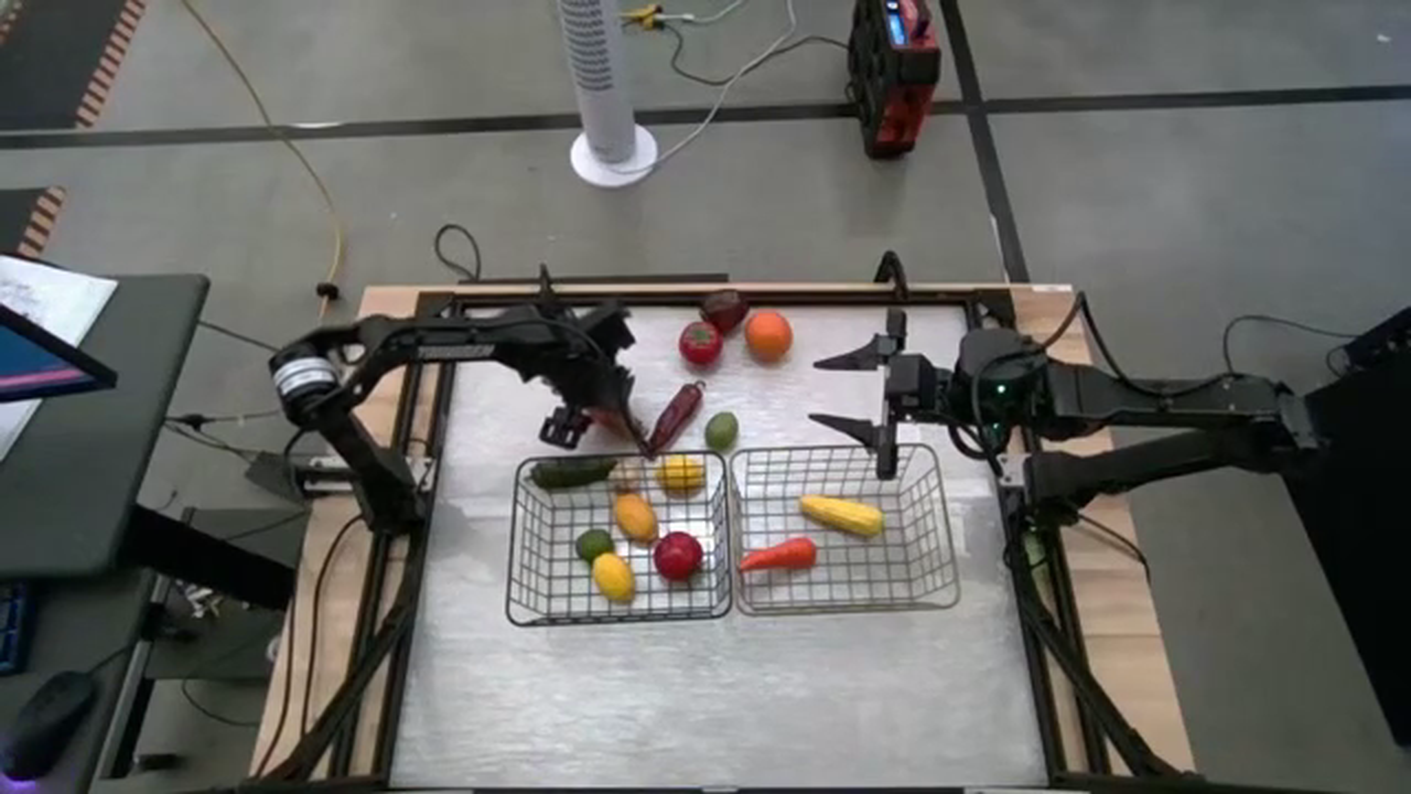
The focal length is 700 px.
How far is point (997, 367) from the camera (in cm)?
64.4
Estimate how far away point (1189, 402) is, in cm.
68.6
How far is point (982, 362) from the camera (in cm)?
64.9
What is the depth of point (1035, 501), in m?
0.911
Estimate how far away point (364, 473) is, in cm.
85.6
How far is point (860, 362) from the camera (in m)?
0.786
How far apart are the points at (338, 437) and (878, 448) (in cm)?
58.4
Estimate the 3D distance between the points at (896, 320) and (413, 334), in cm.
50.7
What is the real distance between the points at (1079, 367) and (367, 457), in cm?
79.5
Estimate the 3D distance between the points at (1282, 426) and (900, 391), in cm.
36.8
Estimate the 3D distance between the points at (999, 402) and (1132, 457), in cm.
28.5
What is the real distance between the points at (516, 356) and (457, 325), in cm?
7.6
